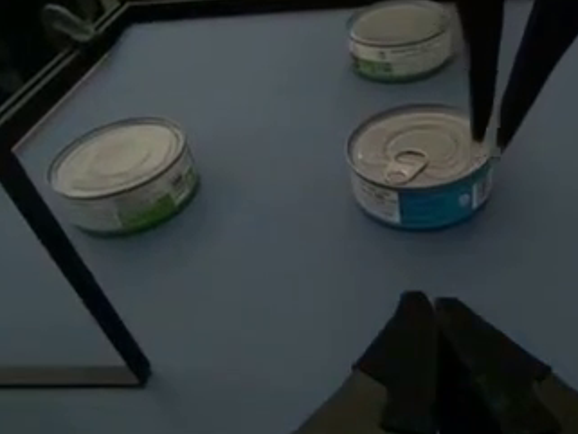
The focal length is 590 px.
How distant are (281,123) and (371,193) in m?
0.140

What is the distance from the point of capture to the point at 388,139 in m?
0.337

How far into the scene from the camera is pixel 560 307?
0.260 metres

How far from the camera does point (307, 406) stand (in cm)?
25.5

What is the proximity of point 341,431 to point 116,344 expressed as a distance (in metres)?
0.222

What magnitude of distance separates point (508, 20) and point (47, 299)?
1.378ft

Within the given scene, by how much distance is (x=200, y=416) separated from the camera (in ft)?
0.866

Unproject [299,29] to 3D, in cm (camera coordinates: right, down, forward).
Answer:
(1.2, -17.7, 56.1)

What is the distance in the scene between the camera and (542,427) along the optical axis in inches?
2.26

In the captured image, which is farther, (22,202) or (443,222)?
(443,222)

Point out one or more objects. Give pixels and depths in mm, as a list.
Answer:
- blue-labelled can (422, 170): 310 mm

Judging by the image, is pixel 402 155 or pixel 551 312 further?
pixel 402 155

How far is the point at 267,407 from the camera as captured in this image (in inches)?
10.22

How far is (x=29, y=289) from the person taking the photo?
35.5 cm

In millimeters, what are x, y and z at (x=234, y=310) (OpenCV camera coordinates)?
(-26, 48, 307)

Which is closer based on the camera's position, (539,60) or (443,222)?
(539,60)

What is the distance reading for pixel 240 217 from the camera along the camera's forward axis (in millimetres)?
365

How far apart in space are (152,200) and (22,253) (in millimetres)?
88
